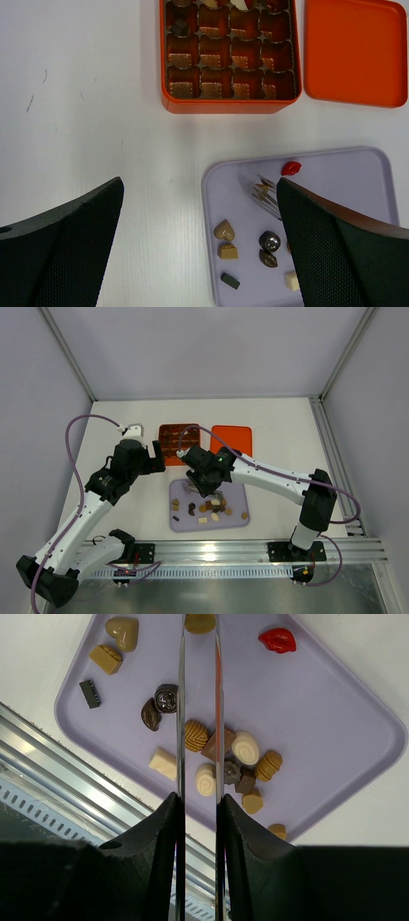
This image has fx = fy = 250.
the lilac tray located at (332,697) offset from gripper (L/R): right: 12 cm
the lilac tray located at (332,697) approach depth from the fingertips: 12 cm
